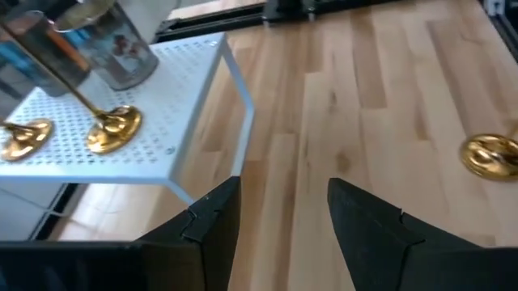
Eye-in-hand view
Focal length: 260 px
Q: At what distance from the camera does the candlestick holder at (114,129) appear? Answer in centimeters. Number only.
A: 28.0
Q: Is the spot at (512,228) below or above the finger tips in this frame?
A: below
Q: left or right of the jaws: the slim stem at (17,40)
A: left
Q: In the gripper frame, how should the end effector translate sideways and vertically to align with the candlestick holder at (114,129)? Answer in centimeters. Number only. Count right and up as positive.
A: [-16.8, -2.2]
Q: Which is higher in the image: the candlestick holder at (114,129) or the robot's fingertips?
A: the candlestick holder at (114,129)
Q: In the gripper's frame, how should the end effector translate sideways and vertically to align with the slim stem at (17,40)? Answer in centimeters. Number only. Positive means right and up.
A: [-31.0, 7.1]
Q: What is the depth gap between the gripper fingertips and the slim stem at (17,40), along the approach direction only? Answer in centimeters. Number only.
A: 24.7
